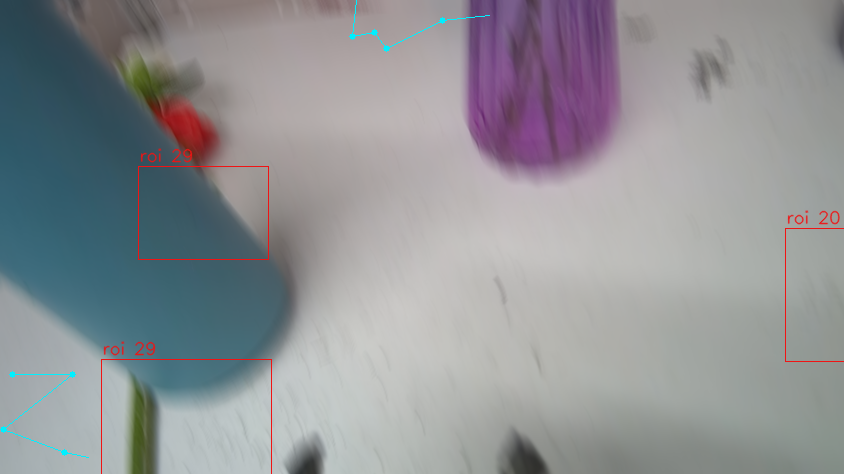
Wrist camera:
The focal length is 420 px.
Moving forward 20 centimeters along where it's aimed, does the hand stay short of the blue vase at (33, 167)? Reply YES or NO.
NO
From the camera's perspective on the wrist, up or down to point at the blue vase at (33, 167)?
up
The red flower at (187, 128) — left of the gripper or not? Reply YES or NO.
YES
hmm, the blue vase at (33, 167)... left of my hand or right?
left
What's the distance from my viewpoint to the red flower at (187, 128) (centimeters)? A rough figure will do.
around 40 centimeters
